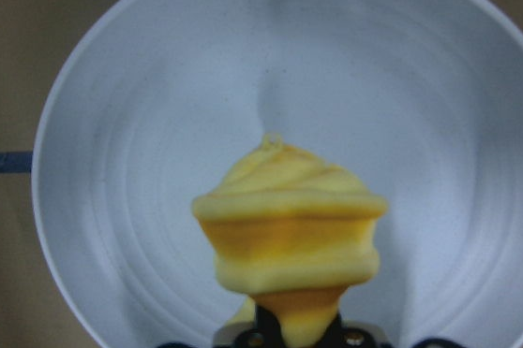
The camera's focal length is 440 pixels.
**Question:** In the picture from the camera on the wrist, what's the up/down difference between the plate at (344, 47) and the gripper's direction line?
**Answer:** up 0.094 m

**Question:** Relative to the gripper, is the plate on the left? Yes or no?
**Answer:** no

**Question:** How far does the hand have to reach forward to get level with the plate?
**Answer:** 0.010 m

